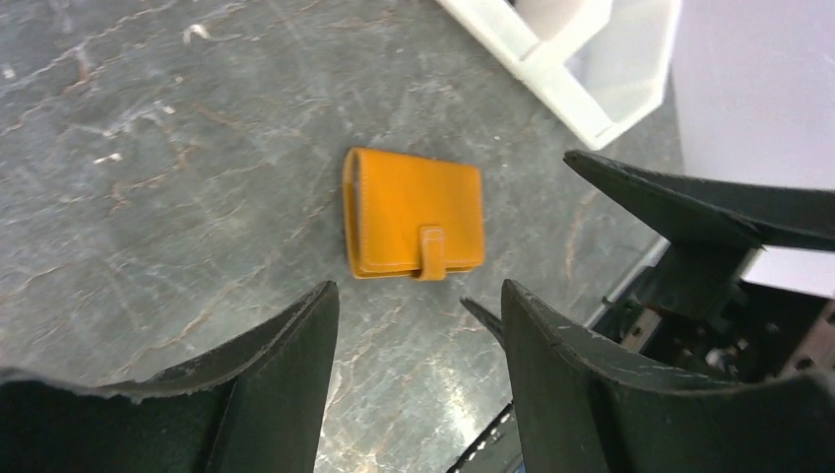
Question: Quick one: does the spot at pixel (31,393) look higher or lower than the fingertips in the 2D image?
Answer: lower

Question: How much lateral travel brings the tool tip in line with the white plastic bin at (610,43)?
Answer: right: 18.6cm

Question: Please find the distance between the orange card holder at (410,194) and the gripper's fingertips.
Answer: 12.3cm

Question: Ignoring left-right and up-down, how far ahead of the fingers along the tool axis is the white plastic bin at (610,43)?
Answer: 32.7cm

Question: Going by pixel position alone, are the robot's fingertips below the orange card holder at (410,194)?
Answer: yes

